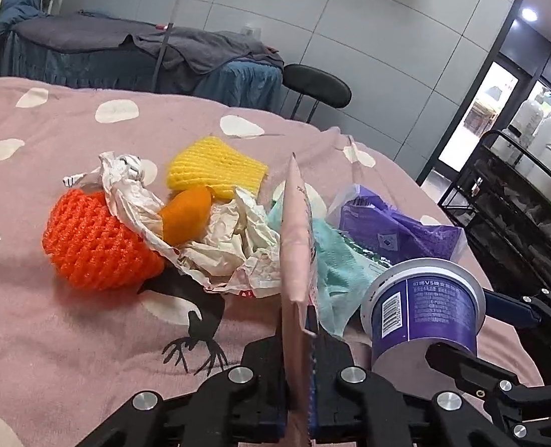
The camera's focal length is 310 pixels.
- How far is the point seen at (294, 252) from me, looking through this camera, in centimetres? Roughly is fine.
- about 8 centimetres
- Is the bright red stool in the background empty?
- The stool is black, and its seat looks empty.
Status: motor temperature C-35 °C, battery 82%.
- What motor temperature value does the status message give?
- C-35 °C
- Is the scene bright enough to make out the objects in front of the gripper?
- Yes, the lighting is even and the objects are fairly clear, though small print is hard to read.
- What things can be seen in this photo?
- A black gripper, a bumpy red-orange object, yellow, orange, teal and purple crumpled items, crumpled pale paper, a round purple and white container, a spotted pink cloth, a stool and a dark rack.
